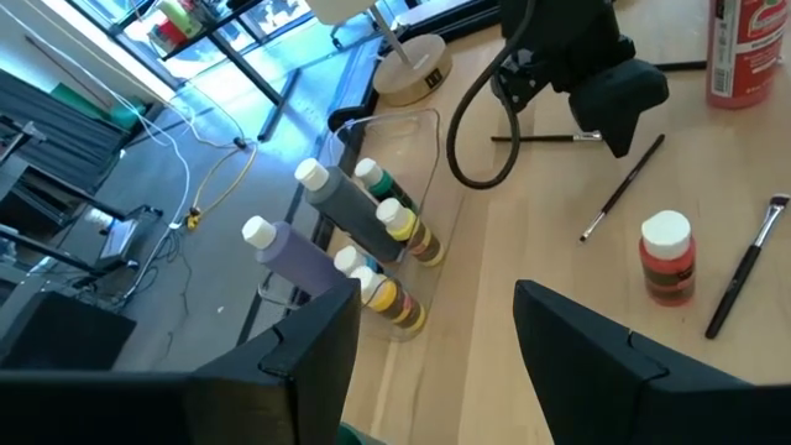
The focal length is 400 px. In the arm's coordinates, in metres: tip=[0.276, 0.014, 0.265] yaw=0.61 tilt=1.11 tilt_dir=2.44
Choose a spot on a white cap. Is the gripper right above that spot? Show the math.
White cap: pixel (665, 228)
Spot straight below the gripper: below the picture
Gap right in the picture ~ 0.096 m
Gap up in the picture ~ 0.110 m
Picture right, in the arm's axes = (cos(yaw), sin(yaw)) = (cos(0.61), sin(0.61)) = (0.820, 0.573)
Picture up, in the arm's axes = (-sin(yaw), cos(yaw)) = (-0.573, 0.820)
Move = gap right * picture right + gap up * picture up = 0.096 * (0.820, 0.573) + 0.110 * (-0.573, 0.820) = (0.016, 0.145) m
New position = tip + move = (0.276, 0.014) + (0.016, 0.145) = (0.292, 0.159) m
Length of the move = sqrt(0.016**2 + 0.145**2) = 0.146 m
Lined up (within 0.02 m)? 0.146 >= 0.02, so no
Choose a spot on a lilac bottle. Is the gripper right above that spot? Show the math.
Lilac bottle: pixel (292, 257)
Spot straight below the gripper: below the picture
Gap right in the picture ~ -0.218 m
Gap up in the picture ~ 0.184 m
Picture right, in the arm's axes = (cos(yaw), sin(yaw)) = (cos(0.61), sin(0.61)) = (0.820, 0.573)
Picture up, in the arm's axes = (-sin(yaw), cos(yaw)) = (-0.573, 0.820)
Move = gap right * picture right + gap up * picture up = -0.218 * (0.820, 0.573) + 0.184 * (-0.573, 0.820) = (-0.284, 0.026) m
New position = tip + move = (0.276, 0.014) + (-0.284, 0.026) = (-0.008, 0.040) m
Length of the move = sqrt((-0.284)**2 + 0.026**2) = 0.285 m
Lined up (within 0.02 m)? 0.285 >= 0.02, so no
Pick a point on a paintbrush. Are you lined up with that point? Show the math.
Paintbrush: pixel (743, 267)
Spot straight below the gripper: below the picture
Gap right in the picture ~ 0.150 m
Gap up in the picture ~ 0.116 m
Picture right, in the arm's axes = (cos(yaw), sin(yaw)) = (cos(0.61), sin(0.61)) = (0.820, 0.573)
Picture up, in the arm's axes = (-sin(yaw), cos(yaw)) = (-0.573, 0.820)
Move = gap right * picture right + gap up * picture up = 0.150 * (0.820, 0.573) + 0.116 * (-0.573, 0.820) = (0.057, 0.181) m
New position = tip + move = (0.276, 0.014) + (0.057, 0.181) = (0.333, 0.195) m
Length of the move = sqrt(0.057**2 + 0.181**2) = 0.190 m
Lined up (within 0.02 m)? 0.190 >= 0.02, so no
